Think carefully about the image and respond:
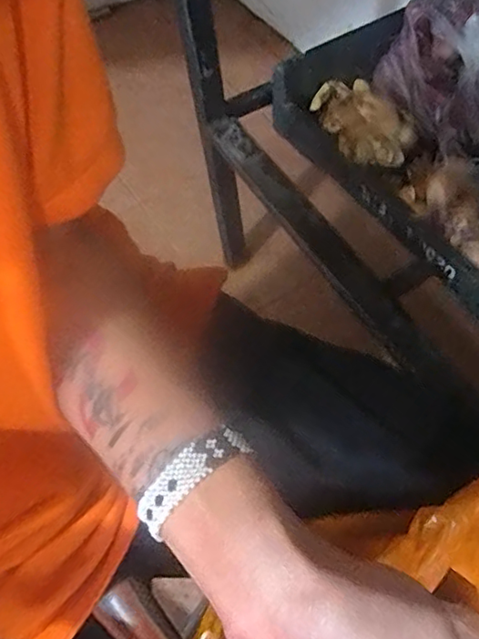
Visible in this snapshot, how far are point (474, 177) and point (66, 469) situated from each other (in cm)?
59.3

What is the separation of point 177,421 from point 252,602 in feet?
0.288

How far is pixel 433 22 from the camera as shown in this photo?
76.7 centimetres

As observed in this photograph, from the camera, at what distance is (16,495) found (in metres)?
0.348

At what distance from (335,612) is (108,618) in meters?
0.136

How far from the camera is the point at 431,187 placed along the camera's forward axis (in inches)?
27.59

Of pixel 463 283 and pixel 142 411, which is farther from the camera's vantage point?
pixel 463 283

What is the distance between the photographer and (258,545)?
0.756 feet

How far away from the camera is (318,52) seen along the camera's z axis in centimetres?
85.3

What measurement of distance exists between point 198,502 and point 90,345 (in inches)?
3.94

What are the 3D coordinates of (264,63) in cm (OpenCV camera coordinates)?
(7.8, -76.0, 165.2)

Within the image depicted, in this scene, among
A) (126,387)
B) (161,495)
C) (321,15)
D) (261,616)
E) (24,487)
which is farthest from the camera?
(321,15)

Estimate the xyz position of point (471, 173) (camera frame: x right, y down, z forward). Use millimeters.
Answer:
(300, -189, 692)

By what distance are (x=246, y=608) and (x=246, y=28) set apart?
171.5cm

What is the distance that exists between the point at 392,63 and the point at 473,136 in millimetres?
185

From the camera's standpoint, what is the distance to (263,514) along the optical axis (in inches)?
9.24

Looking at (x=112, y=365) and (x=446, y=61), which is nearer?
(x=112, y=365)

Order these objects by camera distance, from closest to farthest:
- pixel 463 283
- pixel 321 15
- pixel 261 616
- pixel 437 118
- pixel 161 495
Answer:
pixel 261 616 → pixel 161 495 → pixel 463 283 → pixel 437 118 → pixel 321 15

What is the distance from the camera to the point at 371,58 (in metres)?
0.829

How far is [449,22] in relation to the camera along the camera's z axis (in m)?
0.742

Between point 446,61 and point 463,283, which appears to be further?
point 446,61

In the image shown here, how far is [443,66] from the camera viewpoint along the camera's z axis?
0.772 meters

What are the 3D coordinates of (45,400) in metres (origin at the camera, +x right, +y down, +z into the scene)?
(-0.099, 0.042, 0.306)
